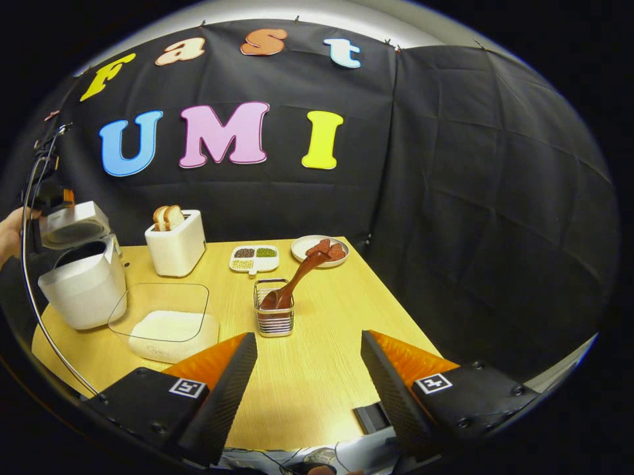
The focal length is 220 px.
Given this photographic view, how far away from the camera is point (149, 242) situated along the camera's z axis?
1.519ft

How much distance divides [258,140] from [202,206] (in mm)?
380

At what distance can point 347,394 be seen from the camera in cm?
26.8

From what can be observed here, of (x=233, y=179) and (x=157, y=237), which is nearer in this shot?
(x=157, y=237)

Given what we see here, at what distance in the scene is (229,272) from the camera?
0.591 m

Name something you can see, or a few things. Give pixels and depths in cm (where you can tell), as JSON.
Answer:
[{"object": "yellow wood-grain table", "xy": [318, 369], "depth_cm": 32.1}, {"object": "dark reddish-brown wooden spoon", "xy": [295, 280], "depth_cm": 39.2}, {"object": "silver wire chopstick holder", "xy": [275, 320]}]

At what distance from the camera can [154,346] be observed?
0.223m

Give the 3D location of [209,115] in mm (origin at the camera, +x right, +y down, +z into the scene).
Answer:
(-412, -551, 612)

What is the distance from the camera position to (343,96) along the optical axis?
0.737m

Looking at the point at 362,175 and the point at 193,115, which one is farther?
the point at 362,175

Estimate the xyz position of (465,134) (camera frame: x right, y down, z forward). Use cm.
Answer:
(58.2, -45.1, 56.4)

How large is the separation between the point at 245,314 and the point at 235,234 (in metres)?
0.512

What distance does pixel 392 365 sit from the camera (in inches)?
3.36

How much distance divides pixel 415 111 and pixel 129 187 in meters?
1.324

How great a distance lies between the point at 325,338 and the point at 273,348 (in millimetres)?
113

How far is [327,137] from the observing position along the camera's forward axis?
80.6 centimetres

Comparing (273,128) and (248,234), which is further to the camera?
(248,234)

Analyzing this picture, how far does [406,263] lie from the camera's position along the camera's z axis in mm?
908
